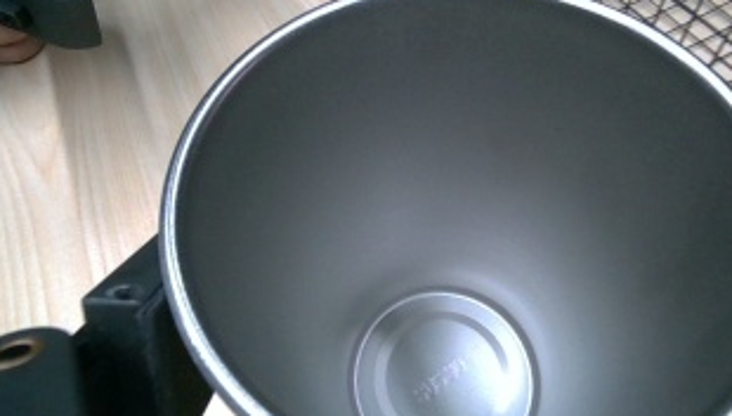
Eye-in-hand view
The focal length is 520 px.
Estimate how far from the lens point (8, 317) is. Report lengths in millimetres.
About 202 millimetres.
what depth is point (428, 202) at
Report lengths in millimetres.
About 116 millimetres.
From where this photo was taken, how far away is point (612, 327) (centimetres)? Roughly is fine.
About 9 centimetres.
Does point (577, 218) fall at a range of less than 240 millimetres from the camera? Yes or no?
Yes.
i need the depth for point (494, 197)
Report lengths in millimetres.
About 112 millimetres.
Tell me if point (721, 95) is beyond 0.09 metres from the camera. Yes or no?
No.
